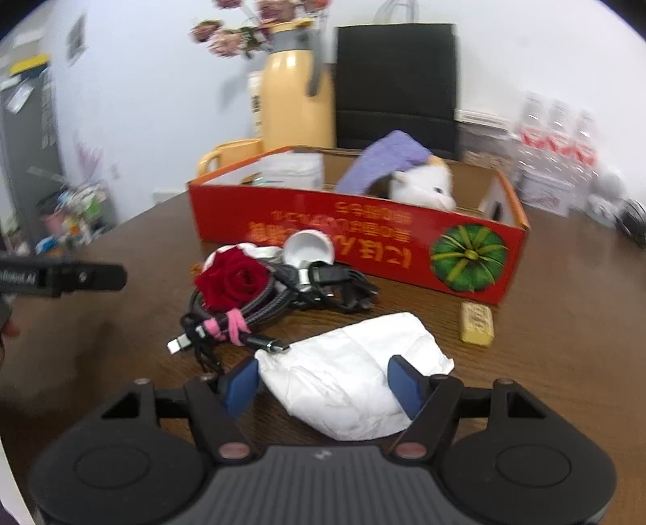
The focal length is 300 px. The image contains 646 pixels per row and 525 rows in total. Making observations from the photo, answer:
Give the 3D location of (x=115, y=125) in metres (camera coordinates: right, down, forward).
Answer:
(-1.055, -0.840, 1.068)

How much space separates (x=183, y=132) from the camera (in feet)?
2.985

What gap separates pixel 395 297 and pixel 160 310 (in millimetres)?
196

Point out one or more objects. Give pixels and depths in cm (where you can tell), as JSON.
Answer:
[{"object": "crumpled white tissue", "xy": [347, 388], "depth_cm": 13.1}, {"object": "cable plug", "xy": [269, 344]}, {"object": "red box", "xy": [363, 242], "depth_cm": 24.1}]

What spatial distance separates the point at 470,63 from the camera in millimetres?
445

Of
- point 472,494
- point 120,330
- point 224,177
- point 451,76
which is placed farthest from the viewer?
point 451,76

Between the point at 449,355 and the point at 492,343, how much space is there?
0.038 metres

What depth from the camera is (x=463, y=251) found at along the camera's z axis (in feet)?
0.674

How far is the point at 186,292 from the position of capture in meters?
0.249

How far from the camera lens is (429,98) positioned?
44.9cm

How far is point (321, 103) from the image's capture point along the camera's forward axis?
451mm

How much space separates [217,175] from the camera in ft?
1.072

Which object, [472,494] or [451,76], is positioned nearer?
[472,494]

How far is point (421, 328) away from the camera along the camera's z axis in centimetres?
16.6

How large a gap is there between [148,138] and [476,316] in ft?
4.494

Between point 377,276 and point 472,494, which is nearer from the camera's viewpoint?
point 472,494

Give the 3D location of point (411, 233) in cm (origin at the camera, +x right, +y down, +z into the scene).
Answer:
(6.5, -4.4, 21.7)

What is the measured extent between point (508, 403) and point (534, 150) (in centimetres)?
60.9
